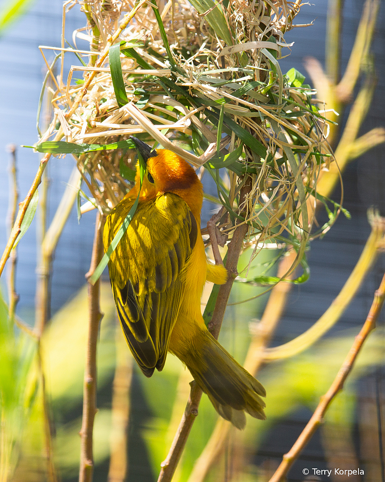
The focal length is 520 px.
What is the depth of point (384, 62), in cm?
31.7
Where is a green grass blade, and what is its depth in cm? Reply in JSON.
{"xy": [78, 147], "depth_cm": 21.5}
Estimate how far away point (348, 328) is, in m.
0.31
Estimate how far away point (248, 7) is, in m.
0.22
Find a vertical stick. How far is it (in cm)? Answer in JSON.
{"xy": [11, 220], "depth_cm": 27.7}
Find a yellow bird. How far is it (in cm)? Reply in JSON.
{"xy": [173, 284], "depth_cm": 23.8}
